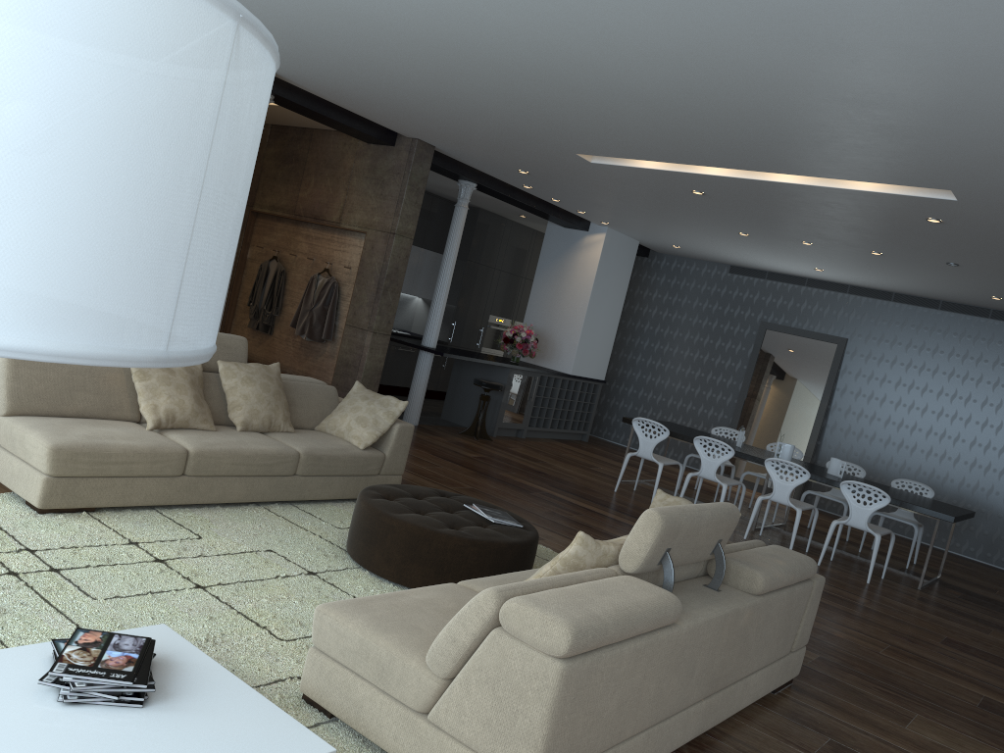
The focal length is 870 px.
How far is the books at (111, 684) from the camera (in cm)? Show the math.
Endpoints: (68, 689), (155, 682)
Actual size ≈ 25.3 cm
Size in pixels = √((155 - 68)² + (689 - 682)²) = 87 px
Depth = focal length × actual size / size in pixels = 870 × 25.3 / 87 = 253.0 cm
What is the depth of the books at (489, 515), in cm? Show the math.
Endpoints: (463, 504), (522, 526)
Actual size ≈ 35.8 cm
Size in pixels = √((522 - 463)² + (526 - 504)²) = 63 px
Depth = focal length × actual size / size in pixels = 870 × 35.8 / 63 = 494.4 cm
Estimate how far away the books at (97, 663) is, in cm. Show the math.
Endpoints: (40, 680), (154, 687)
Actual size ≈ 33.1 cm
Size in pixels = √((154 - 40)² + (687 - 680)²) = 114 px
Depth = focal length × actual size / size in pixels = 870 × 33.1 / 114 = 252.6 cm
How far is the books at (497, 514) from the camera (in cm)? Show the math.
Endpoints: (467, 507), (516, 520)
Actual size ≈ 29.3 cm
Size in pixels = √((516 - 467)² + (520 - 507)²) = 51 px
Depth = focal length × actual size / size in pixels = 870 × 29.3 / 51 = 499.8 cm
